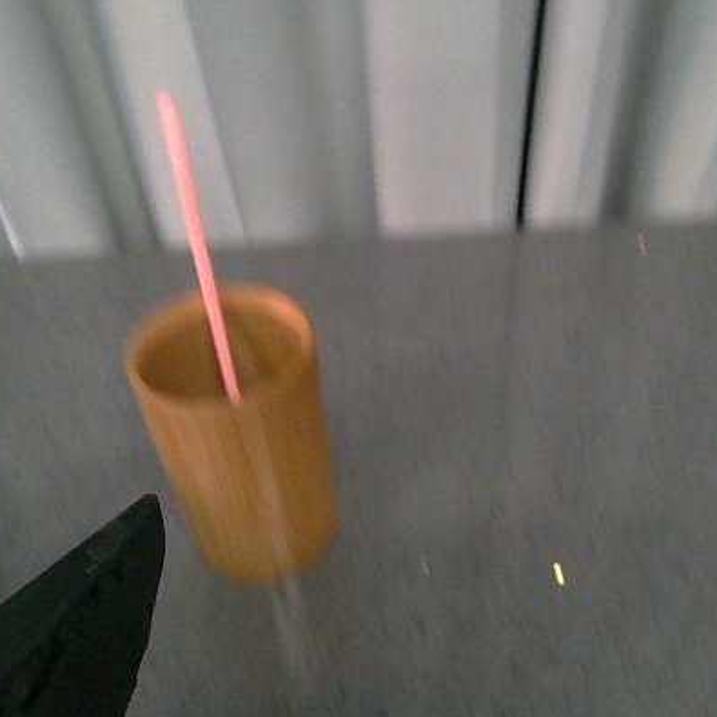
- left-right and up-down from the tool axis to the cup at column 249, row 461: left 6.7 centimeters, down 12.1 centimeters
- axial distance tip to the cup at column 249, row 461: 16.3 centimeters
